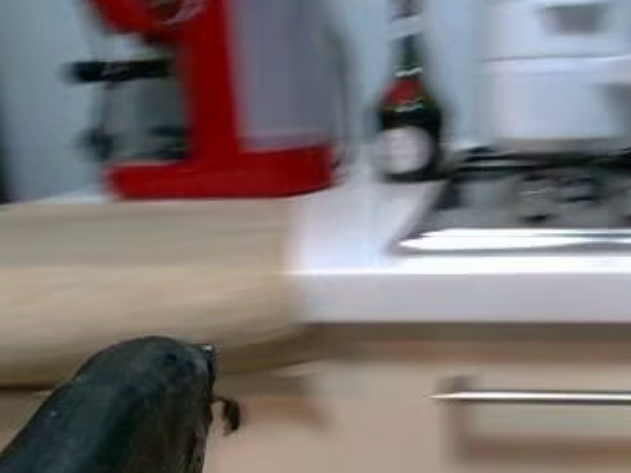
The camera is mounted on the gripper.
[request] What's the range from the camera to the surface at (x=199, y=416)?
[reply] 9.7 cm.
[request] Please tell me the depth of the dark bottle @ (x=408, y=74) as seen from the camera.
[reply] 93.3 cm.
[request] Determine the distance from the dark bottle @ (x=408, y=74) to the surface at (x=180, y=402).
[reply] 88.0 cm.
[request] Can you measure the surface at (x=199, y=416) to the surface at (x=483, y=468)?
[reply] 46.6 cm.
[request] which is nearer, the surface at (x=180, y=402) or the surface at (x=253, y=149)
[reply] The surface at (x=180, y=402).
